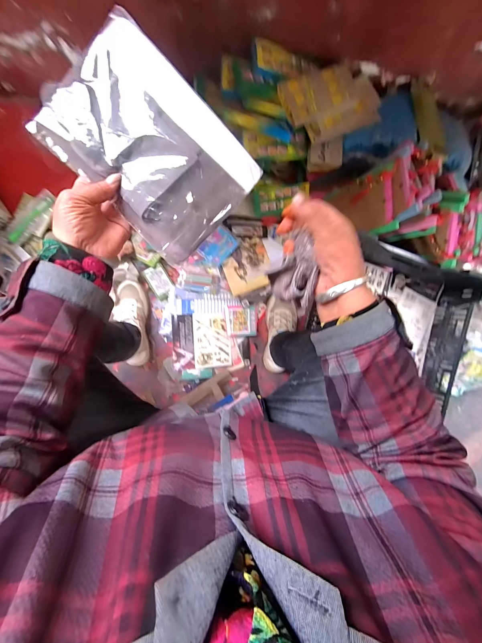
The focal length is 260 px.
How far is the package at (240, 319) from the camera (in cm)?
77.6
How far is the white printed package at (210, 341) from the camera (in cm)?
76.7
